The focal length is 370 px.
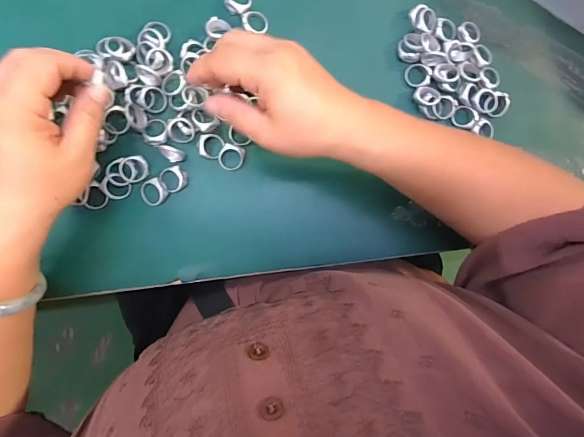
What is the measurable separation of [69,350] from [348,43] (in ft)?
3.449

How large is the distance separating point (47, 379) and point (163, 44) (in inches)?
38.93

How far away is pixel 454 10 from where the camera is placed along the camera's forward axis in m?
0.365

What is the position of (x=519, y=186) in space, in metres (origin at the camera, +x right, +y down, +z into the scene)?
(0.162, -0.023, 0.263)

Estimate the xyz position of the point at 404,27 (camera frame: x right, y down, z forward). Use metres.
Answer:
(0.110, -0.187, 0.360)

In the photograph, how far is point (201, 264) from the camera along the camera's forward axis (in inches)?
13.23

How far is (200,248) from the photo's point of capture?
13.25 inches

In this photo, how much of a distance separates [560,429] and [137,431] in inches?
8.58

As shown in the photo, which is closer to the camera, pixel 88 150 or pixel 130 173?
pixel 88 150

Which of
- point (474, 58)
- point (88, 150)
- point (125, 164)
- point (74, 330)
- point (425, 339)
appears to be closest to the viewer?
point (425, 339)

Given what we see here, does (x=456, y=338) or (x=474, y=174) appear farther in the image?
(x=474, y=174)

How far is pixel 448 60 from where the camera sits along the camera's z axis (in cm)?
35.5

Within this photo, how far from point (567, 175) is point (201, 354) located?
29.3 cm

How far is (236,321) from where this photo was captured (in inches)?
10.49

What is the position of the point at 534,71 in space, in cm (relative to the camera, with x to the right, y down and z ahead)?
(24.7, -15.0, 37.5)

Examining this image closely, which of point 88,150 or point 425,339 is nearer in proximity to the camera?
point 425,339

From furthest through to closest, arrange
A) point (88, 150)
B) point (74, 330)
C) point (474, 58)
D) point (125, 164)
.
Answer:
point (74, 330), point (474, 58), point (125, 164), point (88, 150)

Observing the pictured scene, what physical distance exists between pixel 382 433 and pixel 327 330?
6.7 centimetres

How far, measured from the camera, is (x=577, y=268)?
0.810ft

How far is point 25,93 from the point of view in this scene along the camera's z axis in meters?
0.219

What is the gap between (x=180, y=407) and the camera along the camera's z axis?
21.2 cm

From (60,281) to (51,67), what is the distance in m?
0.184

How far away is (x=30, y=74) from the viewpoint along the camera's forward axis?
219mm
